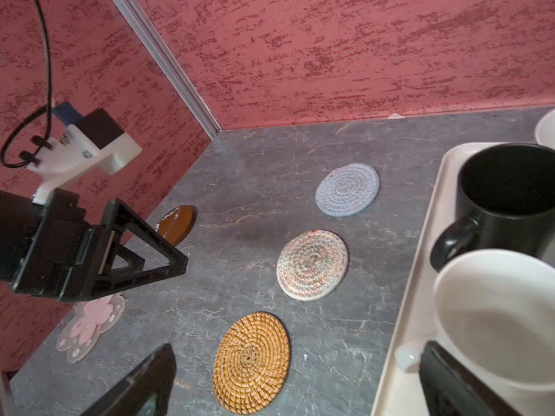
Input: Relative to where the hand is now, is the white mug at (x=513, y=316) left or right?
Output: Right.
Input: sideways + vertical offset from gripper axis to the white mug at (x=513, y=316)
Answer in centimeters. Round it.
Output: Right 19 cm / down 8 cm.
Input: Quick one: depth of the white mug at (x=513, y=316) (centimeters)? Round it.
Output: About 21 cm.
